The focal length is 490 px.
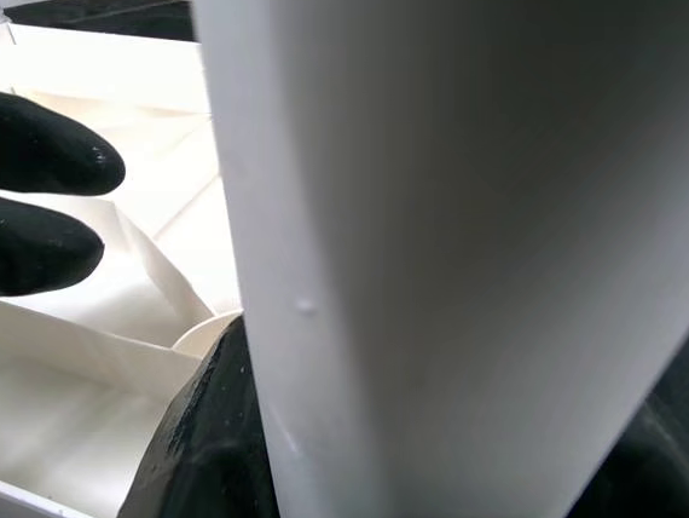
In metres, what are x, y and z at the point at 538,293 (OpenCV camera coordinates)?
(0.020, 0.004, 0.051)

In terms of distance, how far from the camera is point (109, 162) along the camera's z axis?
15.1cm

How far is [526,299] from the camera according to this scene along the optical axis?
51 millimetres

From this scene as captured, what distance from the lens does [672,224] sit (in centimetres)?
4.9

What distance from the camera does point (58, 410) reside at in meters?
0.176

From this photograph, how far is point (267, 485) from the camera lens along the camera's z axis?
0.061 meters

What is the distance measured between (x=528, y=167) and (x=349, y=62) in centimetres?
1.9

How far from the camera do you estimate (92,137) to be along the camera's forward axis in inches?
5.90

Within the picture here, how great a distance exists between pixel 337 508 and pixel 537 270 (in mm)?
36

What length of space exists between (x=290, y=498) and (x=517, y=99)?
0.171ft

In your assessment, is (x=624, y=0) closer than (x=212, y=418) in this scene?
Yes

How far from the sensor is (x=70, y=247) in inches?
5.01

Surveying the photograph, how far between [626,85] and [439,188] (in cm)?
1.8

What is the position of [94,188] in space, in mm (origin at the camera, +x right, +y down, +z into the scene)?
(-77, -22, 150)

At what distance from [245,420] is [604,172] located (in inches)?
1.91

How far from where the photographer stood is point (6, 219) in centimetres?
11.6

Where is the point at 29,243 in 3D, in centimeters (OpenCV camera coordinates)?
(-7.6, -0.4, 11.8)

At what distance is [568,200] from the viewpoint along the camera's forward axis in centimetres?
4.6
